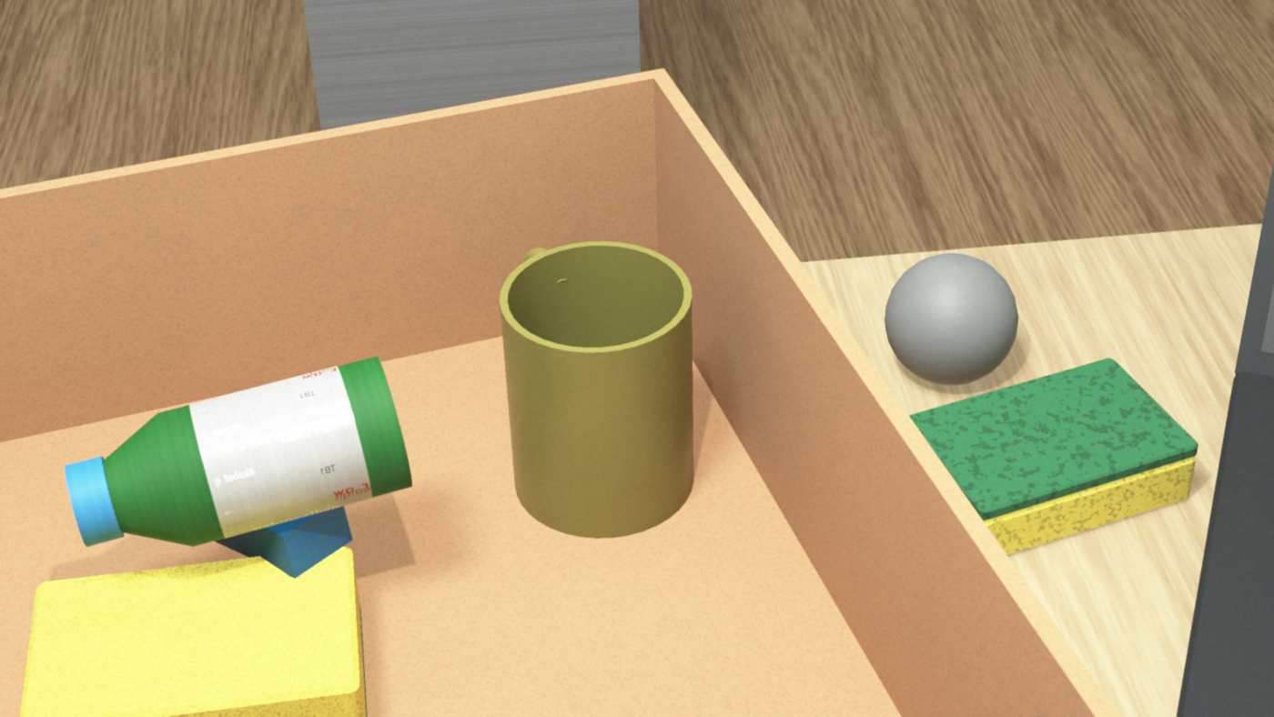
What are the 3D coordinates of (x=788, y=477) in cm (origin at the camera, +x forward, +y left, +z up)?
(78.0, -5.9, -4.6)

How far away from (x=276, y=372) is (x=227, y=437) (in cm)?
17.9

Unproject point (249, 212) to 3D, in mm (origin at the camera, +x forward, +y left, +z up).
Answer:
(821, 159, 60)

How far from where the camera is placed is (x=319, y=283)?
0.852 metres

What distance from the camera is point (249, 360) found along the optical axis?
2.832ft

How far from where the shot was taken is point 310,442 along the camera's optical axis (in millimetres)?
698

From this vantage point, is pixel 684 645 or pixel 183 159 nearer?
pixel 684 645

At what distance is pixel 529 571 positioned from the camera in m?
0.775

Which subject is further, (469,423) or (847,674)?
(469,423)

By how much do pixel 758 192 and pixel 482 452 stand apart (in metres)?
1.393

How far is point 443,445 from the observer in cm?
83.8

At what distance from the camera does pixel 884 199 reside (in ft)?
7.139

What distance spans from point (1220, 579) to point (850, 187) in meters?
1.473

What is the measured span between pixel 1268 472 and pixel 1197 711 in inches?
5.46

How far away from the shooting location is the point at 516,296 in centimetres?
77.8

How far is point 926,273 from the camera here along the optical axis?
84.1 centimetres

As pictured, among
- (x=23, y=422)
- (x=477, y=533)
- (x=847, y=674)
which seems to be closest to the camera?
(x=847, y=674)
